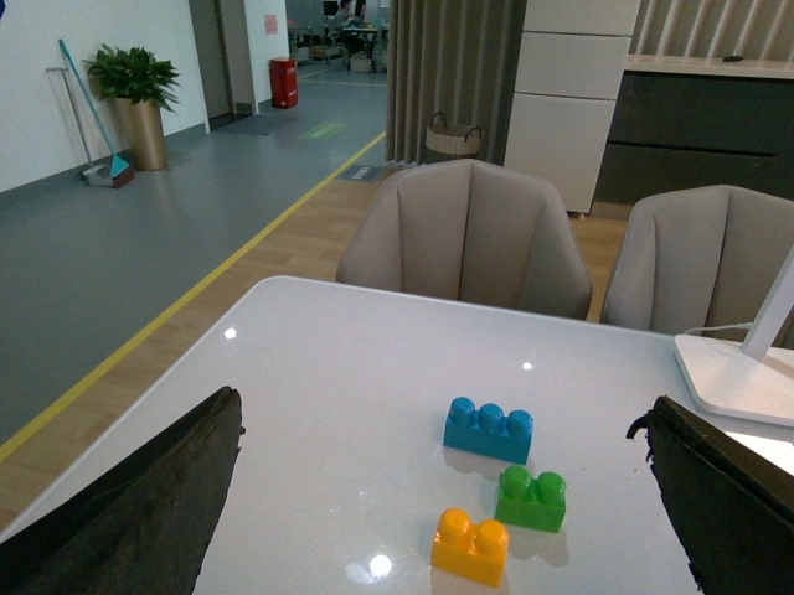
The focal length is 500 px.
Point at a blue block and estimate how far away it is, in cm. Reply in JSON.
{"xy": [486, 433], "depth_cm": 54.3}
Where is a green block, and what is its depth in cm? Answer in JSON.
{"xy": [530, 502], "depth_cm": 46.4}
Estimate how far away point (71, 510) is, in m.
0.066
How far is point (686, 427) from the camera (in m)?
0.087
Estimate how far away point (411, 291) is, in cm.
100.5
